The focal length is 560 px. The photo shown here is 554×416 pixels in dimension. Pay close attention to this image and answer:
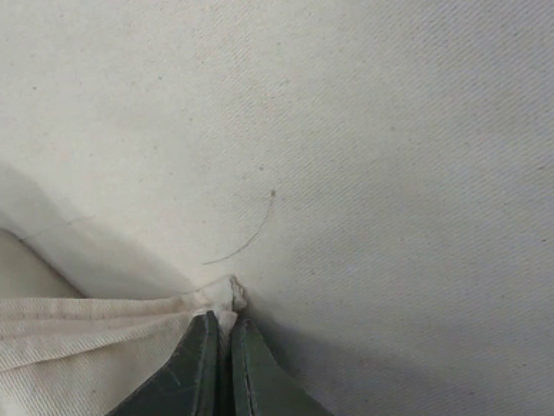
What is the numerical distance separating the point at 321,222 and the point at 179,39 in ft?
0.18

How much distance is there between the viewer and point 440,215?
11.3 cm

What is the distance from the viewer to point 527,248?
4.19 inches

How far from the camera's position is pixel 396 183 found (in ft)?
0.38

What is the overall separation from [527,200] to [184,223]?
8.0cm

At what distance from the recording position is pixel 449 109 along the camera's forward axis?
10.8 centimetres

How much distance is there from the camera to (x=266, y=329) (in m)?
0.14

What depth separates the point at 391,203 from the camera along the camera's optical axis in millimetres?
117

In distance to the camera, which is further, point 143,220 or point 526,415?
point 143,220

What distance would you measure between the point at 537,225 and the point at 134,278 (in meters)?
0.10

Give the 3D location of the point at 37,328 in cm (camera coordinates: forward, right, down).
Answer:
(13.6, -6.1, 3.0)

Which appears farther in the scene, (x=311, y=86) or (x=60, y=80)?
(x=60, y=80)

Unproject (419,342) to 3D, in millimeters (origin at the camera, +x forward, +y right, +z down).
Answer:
(121, 30, 29)

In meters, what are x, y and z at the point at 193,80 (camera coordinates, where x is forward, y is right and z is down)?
(0.134, -0.020, -0.030)

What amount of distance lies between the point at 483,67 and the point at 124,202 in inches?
3.78

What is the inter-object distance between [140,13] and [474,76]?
78mm

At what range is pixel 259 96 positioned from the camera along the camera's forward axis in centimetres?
12.6

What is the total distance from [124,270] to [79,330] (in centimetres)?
2.8

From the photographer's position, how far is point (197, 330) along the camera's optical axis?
126 millimetres

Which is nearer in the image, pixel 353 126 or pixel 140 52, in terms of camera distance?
pixel 353 126

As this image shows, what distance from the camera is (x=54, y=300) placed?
141 mm
